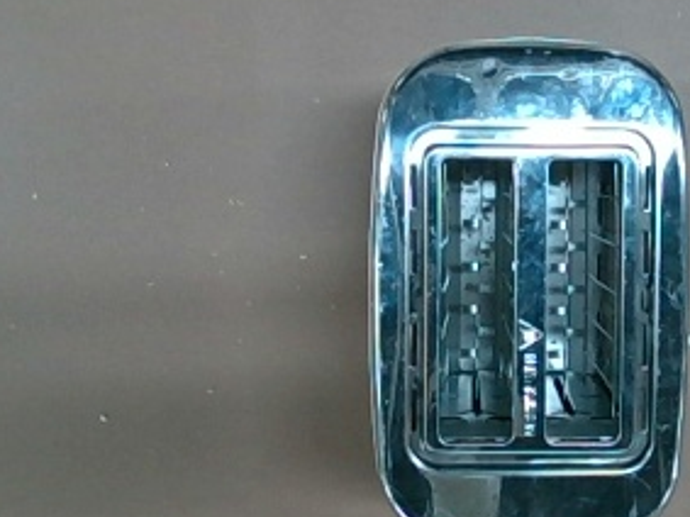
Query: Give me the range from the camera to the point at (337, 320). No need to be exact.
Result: Approx. 648 mm.
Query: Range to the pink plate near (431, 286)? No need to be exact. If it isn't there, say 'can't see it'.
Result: can't see it
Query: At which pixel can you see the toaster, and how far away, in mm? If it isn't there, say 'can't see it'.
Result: (527, 328), 452 mm
